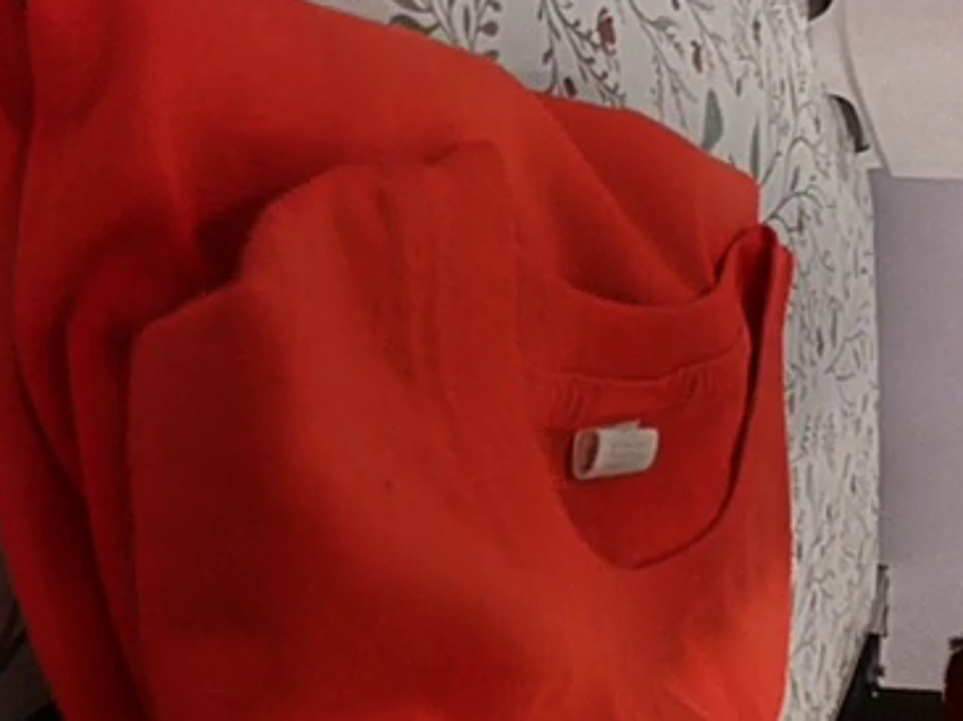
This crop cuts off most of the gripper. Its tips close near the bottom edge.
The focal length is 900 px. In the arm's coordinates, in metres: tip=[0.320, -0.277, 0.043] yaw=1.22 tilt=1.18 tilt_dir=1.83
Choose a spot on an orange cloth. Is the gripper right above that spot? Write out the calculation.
Orange cloth: pixel (309, 285)
Spot straight below the gripper: (271, 632)
Gap right in the image ≈ -0.023 m (as if seen from straight overhead; perspective puts the point's pixel right of the landing spot)
Gap up in the image ≈ 0.047 m
Image right, in the arm's axes = (cos(yaw), sin(yaw)) = (cos(1.22), sin(1.22)) = (0.344, 0.939)
Image up, in the arm's axes = (-sin(yaw), cos(yaw)) = (-0.939, 0.344)
Move = gap right × image right + gap up × image up = -0.023 × (0.344, 0.939) + 0.047 × (-0.939, 0.344) = (-0.052, -0.005) m
Goal = tip + move = (0.320, -0.277) + (-0.052, -0.005) = (0.268, -0.282) m
Distance to move = √((-0.052)² + (-0.005)²) = 0.052 m
Lined up (within 0.02 m)? 0.052 ≥ 0.02, so no
